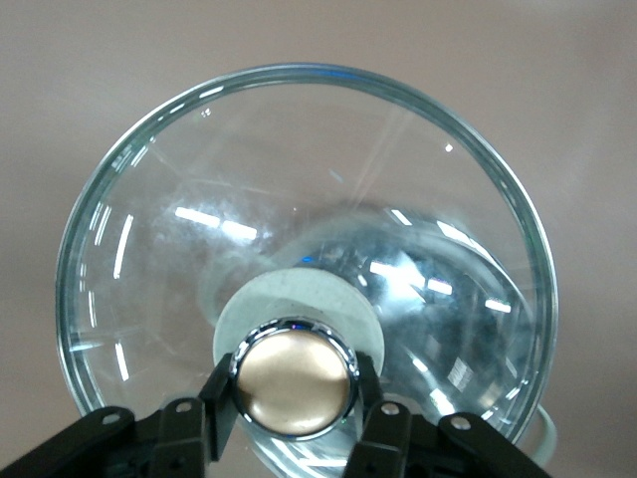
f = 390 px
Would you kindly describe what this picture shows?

A clear, round glass object that looks like a pot lid, with a shiny metallic knob between black gripper fingers, is seen against a plain beige-brown surface.

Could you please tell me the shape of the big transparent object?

Round, like a disc

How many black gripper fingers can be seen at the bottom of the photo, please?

There are two black gripper fingers.

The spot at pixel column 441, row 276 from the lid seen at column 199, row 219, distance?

150 mm

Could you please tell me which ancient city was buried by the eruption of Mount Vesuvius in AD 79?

Pompeii

